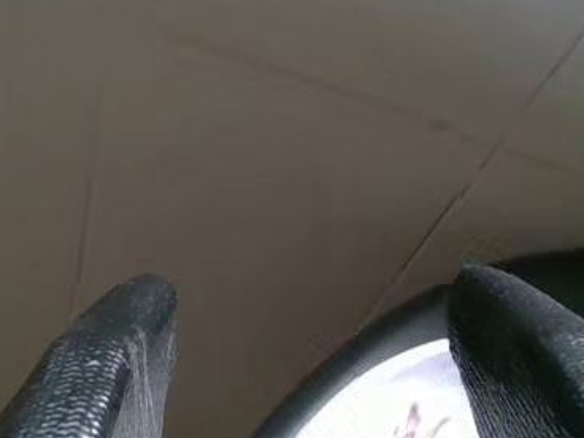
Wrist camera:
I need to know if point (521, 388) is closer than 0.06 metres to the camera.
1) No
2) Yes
1
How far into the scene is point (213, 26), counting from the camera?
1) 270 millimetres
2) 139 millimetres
1
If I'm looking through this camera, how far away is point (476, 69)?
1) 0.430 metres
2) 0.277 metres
2
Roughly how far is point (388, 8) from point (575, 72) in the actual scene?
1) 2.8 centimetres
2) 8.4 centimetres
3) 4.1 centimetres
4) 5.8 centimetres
2
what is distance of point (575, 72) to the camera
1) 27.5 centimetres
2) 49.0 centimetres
1
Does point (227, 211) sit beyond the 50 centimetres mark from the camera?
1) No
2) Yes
1
